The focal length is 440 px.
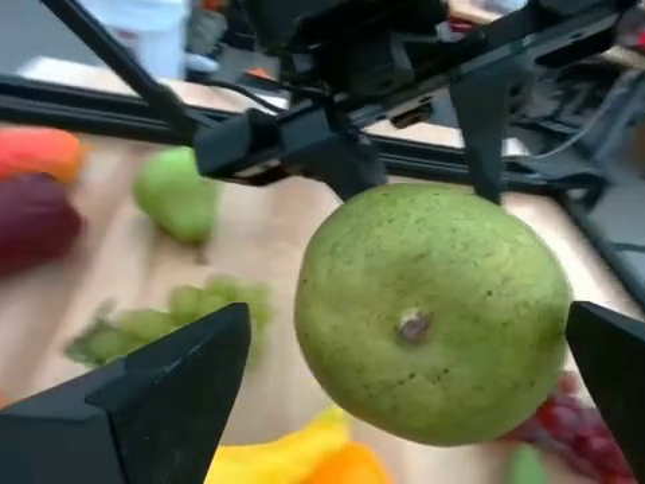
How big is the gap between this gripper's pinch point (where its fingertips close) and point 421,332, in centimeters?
0.5

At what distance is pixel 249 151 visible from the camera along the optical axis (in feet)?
0.611

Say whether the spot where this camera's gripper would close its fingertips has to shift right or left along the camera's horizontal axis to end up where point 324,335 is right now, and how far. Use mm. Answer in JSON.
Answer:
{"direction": "left", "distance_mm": 21}

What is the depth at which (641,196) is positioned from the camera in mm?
2622

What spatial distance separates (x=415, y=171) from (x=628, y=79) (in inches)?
113.69

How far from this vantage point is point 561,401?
281 mm

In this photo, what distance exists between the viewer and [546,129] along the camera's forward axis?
299.0 centimetres

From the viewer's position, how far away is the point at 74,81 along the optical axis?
57.9 centimetres

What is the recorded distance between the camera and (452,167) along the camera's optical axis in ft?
1.889

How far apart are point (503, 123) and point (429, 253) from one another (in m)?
0.076

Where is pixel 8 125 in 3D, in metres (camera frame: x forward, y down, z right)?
(0.494, -0.124, -0.332)

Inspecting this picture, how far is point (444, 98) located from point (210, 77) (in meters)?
2.656

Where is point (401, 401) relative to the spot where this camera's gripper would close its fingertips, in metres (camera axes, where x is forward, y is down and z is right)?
(0.003, 0.022, -0.001)

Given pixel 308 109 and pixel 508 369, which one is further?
pixel 308 109

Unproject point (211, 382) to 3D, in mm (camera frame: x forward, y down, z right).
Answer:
(88, 28, -22)

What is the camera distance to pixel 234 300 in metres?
0.303

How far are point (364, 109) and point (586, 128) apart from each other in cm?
335.4

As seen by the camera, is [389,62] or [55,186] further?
[55,186]

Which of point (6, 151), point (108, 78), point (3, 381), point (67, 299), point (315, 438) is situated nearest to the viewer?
point (315, 438)

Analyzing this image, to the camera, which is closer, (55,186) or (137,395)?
(137,395)

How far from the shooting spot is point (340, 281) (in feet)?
0.384

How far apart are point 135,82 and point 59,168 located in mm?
134

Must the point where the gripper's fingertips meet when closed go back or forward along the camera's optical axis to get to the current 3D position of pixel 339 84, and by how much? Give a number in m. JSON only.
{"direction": "forward", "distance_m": 0.069}

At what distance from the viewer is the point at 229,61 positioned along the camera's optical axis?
9.748 feet

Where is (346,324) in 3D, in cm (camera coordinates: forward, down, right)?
(11.5, 2.2, 0.7)

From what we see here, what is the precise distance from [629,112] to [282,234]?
315.4 centimetres

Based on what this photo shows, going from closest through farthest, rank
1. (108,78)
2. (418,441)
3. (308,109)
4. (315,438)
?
(418,441)
(308,109)
(315,438)
(108,78)
